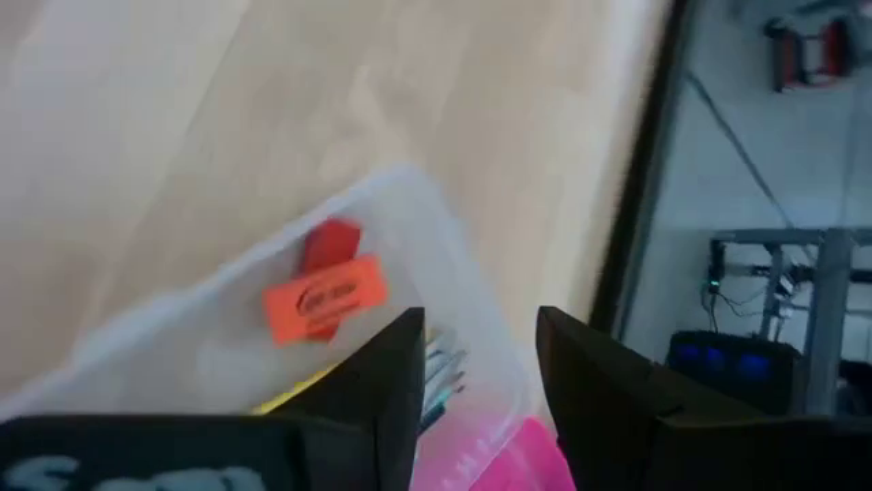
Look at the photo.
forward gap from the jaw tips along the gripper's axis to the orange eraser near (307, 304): 0.047 metres.
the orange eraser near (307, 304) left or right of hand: Left.
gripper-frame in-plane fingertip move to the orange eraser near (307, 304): 0.058 metres left, 0.020 metres down.
